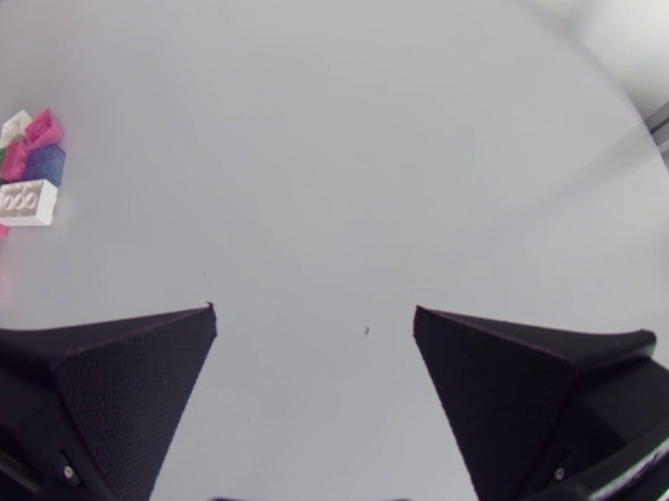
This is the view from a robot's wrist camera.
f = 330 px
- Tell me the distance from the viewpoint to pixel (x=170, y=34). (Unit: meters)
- ~0.239m.
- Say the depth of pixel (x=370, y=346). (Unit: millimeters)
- ~198mm.
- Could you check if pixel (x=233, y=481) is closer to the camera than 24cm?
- Yes.
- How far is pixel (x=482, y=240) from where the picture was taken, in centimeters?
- ~22.8cm.
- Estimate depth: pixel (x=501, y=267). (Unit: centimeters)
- ~22.5cm.
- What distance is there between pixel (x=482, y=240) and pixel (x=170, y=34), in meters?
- ~0.340m.
